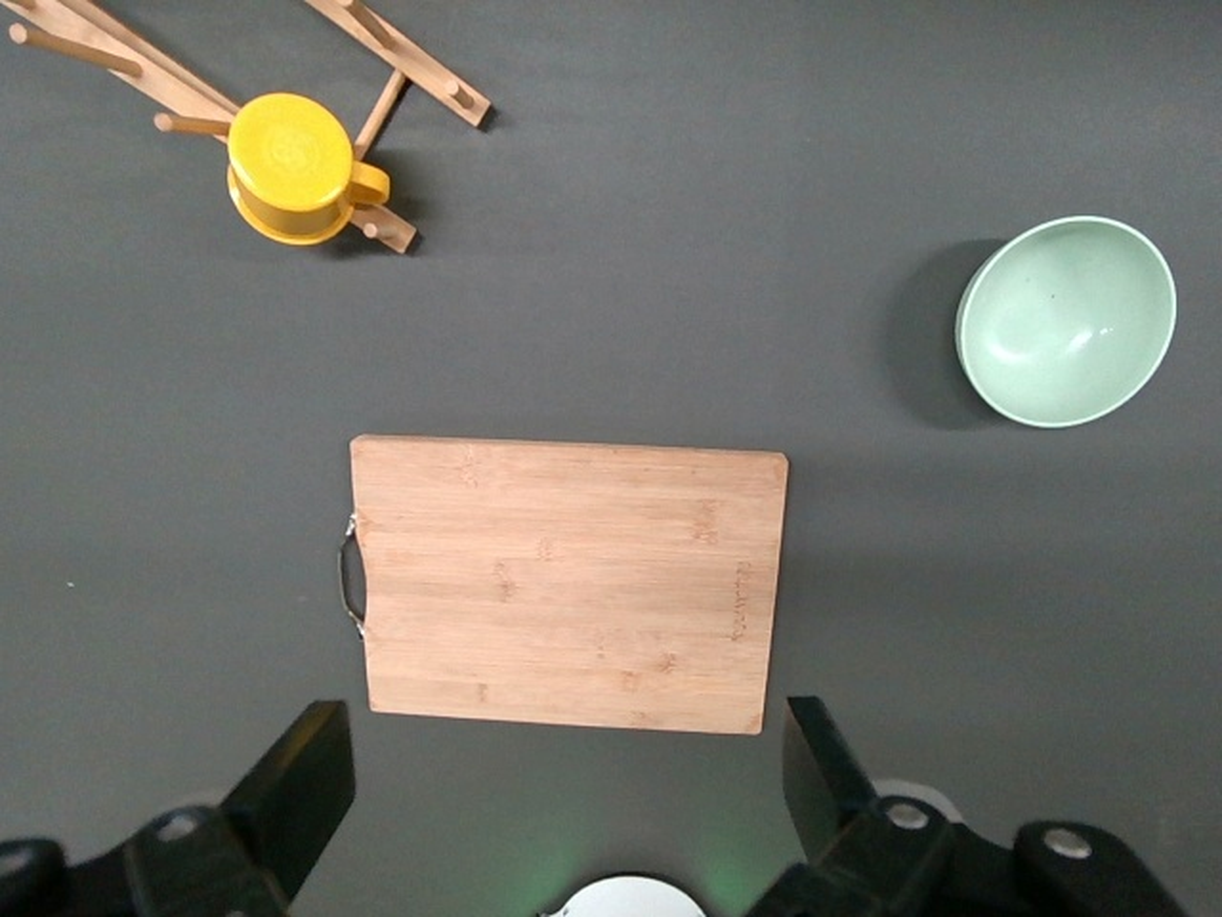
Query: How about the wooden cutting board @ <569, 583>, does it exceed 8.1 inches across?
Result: Yes.
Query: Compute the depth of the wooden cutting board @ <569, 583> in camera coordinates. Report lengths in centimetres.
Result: 58.3
